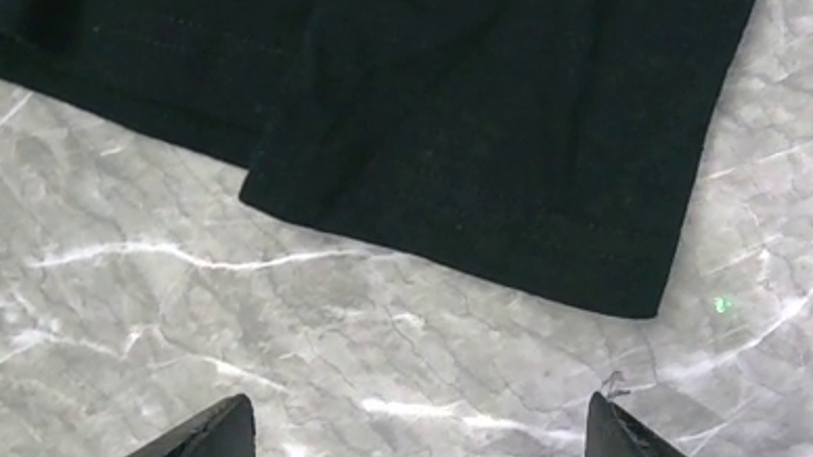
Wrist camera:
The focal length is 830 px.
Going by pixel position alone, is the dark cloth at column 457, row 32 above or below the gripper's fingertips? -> Above
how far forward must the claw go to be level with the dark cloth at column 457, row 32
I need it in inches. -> 3.6in
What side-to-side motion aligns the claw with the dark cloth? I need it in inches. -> Right: 0.3in
